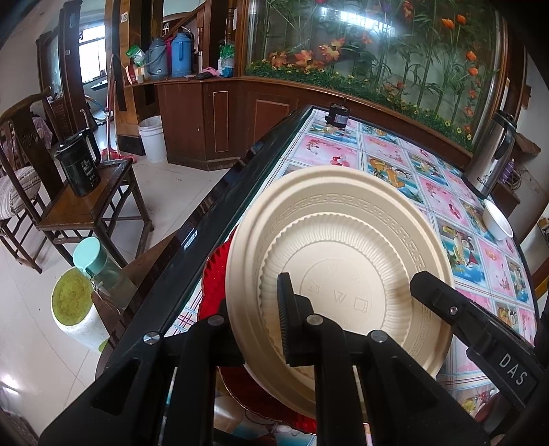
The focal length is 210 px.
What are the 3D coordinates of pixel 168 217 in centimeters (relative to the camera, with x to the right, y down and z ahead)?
(-60.4, -4.8, 124.7)

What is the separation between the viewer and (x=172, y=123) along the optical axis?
1.396 metres

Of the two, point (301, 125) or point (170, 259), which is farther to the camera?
point (301, 125)

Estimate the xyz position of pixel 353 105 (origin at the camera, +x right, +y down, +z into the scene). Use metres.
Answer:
(0.552, -0.734, 1.072)

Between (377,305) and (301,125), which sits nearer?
(377,305)

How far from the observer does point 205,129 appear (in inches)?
53.84

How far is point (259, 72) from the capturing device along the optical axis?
1.147 meters

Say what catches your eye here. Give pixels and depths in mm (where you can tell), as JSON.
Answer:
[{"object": "cream plate", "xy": [338, 261], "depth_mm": 145}, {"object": "white bowl", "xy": [498, 220]}, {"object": "steel flask", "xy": [491, 158]}]

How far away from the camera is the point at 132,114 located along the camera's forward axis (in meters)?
1.486

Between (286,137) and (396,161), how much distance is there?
277mm

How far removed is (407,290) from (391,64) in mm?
1451

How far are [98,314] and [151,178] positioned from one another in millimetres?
1385

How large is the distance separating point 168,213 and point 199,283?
3.984 feet

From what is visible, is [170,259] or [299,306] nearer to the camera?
[299,306]

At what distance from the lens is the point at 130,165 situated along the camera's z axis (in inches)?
32.39

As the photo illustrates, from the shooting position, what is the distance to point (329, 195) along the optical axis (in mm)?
135

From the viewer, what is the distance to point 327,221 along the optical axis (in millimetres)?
147

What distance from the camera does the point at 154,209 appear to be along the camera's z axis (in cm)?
128.5
